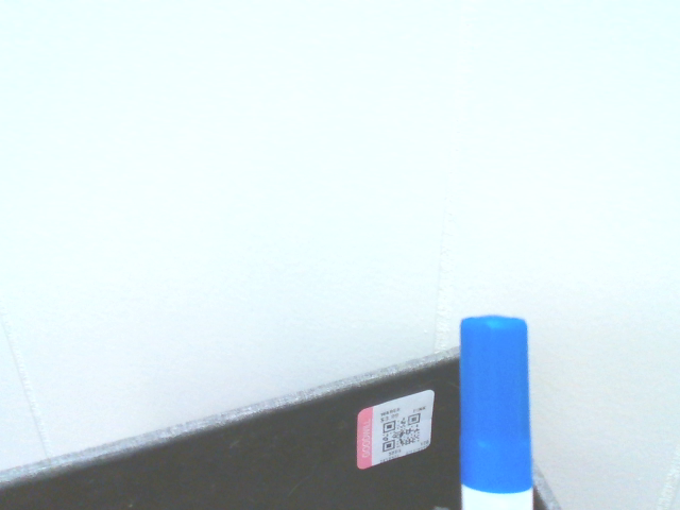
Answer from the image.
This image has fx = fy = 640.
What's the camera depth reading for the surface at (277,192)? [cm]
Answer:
Maybe 25.5 centimeters.
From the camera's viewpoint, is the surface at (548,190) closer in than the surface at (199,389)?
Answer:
Yes
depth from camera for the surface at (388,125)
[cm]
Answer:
Looks like 23.8 centimeters.
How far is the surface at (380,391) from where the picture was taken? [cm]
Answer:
About 25.0 centimeters from the camera.
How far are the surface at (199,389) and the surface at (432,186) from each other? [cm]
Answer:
About 14.8 centimeters.
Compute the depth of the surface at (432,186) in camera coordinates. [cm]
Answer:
Looks like 24.5 centimeters.
